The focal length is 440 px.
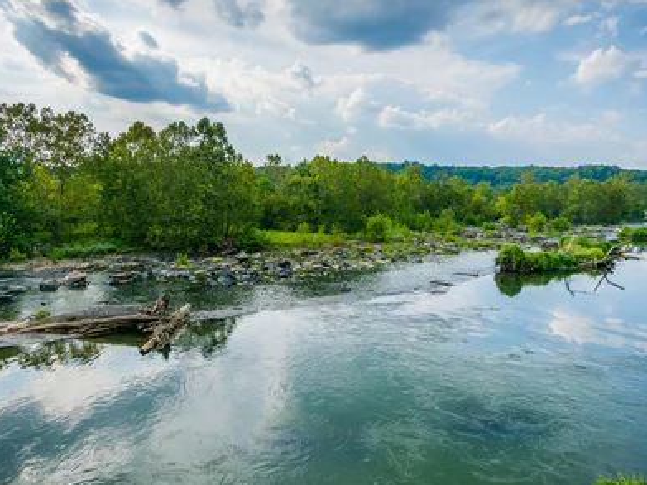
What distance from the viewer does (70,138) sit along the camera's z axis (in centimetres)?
4180

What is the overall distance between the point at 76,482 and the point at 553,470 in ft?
32.5

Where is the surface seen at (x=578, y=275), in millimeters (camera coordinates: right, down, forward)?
(19979, 2638, 35929)

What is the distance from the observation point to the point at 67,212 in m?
42.4

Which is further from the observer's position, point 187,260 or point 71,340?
point 187,260

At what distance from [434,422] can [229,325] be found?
11.0 metres

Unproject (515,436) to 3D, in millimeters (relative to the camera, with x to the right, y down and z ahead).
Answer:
(4659, 4733, 10983)

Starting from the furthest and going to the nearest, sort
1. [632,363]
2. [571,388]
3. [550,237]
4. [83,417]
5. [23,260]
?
[550,237]
[23,260]
[632,363]
[571,388]
[83,417]

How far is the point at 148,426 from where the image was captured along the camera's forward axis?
425 inches

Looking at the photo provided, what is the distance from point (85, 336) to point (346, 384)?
35.7ft

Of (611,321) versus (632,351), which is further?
(611,321)

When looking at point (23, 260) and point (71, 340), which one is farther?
point (23, 260)

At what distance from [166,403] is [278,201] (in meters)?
48.0

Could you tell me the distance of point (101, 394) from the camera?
12312 millimetres

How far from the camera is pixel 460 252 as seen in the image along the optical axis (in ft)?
160

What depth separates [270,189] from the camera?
69619 millimetres

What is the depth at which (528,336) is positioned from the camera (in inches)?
754

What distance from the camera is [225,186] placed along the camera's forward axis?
4120 centimetres

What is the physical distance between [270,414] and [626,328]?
17.9 metres

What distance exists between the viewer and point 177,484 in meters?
8.66

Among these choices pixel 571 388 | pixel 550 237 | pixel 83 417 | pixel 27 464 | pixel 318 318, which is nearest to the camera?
pixel 27 464

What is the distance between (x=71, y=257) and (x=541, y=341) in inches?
1397

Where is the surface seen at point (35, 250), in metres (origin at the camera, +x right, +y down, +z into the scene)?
(-24.57, 0.72, 36.48)
